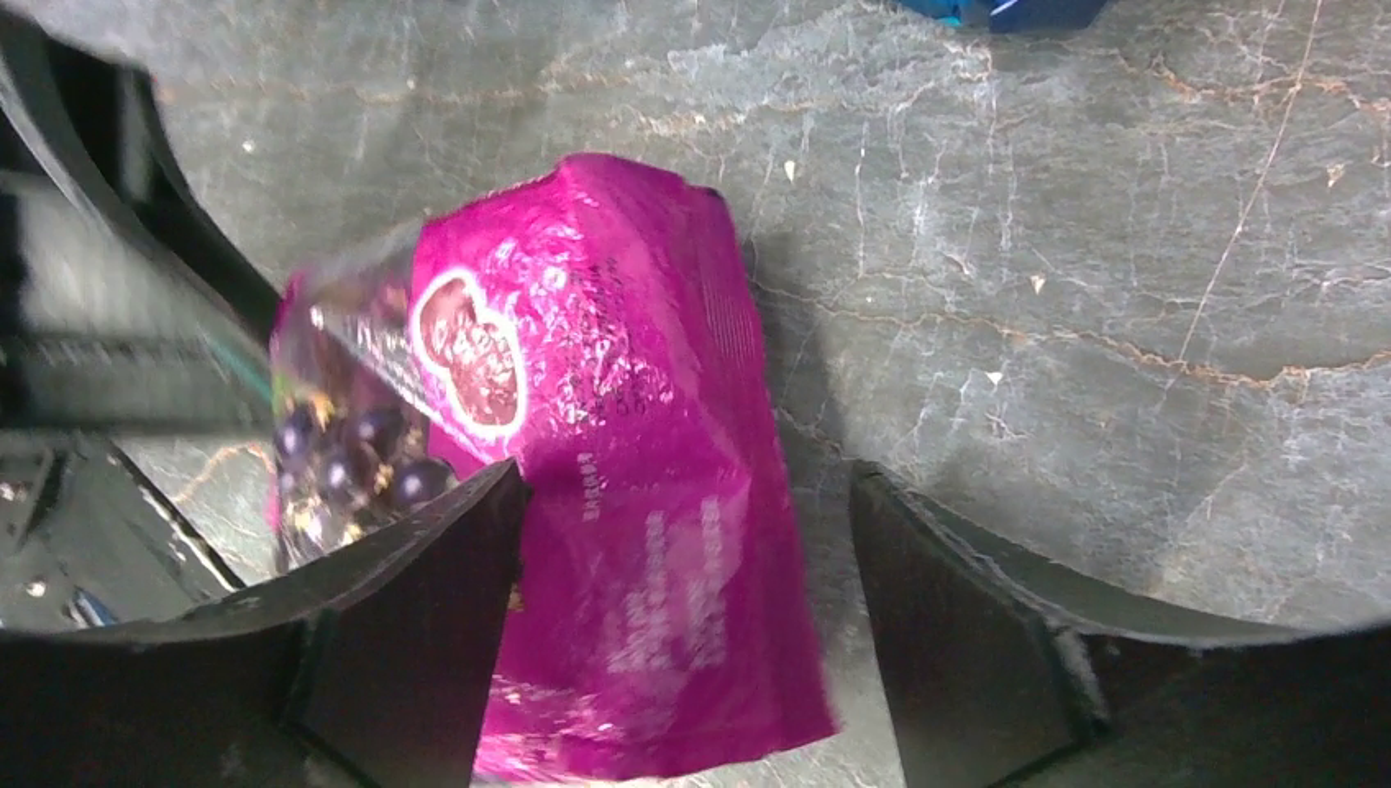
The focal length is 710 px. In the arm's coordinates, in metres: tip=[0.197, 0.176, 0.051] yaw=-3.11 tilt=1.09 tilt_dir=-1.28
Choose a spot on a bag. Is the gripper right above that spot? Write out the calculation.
Bag: at (607, 411)
Spot straight below the gripper: (684, 476)
Offset right in the picture ~ -0.005 m
Offset up in the picture ~ 0.012 m
Picture right, in the arm's axes = (cos(yaw), sin(yaw)) = (cos(-3.11), sin(-3.11)) = (-1.000, -0.032)
Picture up, in the arm's axes = (-sin(yaw), cos(yaw)) = (0.032, -1.000)
Move = offset right * picture right + offset up * picture up = -0.005 * (-1.000, -0.032) + 0.012 * (0.032, -1.000) = (0.005, -0.012) m
Goal = tip + move = (0.197, 0.176) + (0.005, -0.012) = (0.202, 0.164) m
Length of the move = sqrt(0.005**2 + (-0.012)**2) = 0.013 m
Lined up (within 0.02 m)? 0.013 < 0.02, so yes
